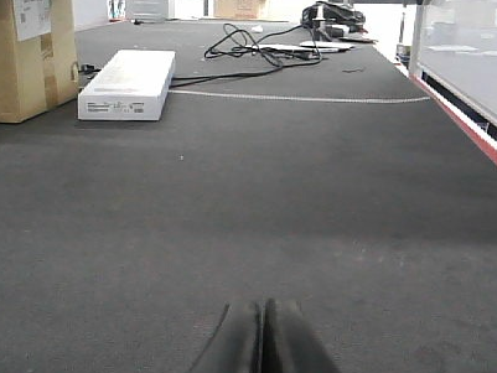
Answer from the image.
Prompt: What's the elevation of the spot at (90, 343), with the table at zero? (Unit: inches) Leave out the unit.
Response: 0.0

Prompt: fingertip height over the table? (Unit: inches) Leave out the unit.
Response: 7.3

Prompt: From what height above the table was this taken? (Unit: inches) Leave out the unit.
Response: 10.0

